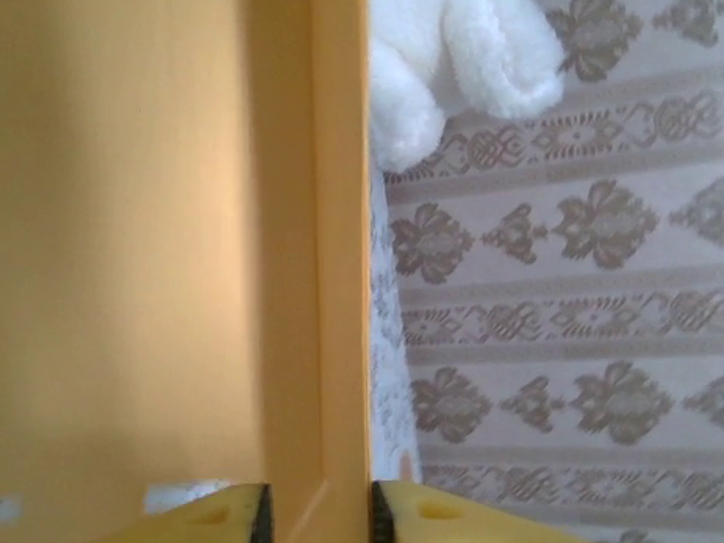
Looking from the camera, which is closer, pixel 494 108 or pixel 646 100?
pixel 494 108

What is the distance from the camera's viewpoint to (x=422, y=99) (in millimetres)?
325

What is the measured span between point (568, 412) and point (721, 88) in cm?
26.5

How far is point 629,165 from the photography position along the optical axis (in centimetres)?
47.0

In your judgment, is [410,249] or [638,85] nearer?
[638,85]

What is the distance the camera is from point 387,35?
0.322m

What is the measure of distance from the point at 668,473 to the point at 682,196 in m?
0.215

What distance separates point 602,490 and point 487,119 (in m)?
0.315

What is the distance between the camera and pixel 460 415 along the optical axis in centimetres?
53.7

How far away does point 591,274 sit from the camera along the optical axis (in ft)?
1.603

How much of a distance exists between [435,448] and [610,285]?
0.203 m

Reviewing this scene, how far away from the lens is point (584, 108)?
474 mm

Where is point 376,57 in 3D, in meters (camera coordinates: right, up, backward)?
(0.007, 0.112, -0.322)

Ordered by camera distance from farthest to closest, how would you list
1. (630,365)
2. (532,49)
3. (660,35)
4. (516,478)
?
(516,478) → (630,365) → (660,35) → (532,49)

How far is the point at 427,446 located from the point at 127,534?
503 millimetres

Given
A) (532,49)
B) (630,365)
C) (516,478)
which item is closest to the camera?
(532,49)

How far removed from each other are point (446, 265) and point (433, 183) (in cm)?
6.9

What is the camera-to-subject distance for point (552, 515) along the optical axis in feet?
1.721

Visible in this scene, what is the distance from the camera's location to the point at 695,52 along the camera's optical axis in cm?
44.8

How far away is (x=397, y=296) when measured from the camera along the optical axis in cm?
49.4

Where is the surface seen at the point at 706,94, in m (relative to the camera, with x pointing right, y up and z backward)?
(0.243, 0.125, -0.449)

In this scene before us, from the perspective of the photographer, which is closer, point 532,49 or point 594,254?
point 532,49

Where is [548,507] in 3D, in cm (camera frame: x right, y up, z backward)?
(15.6, -20.0, -52.4)
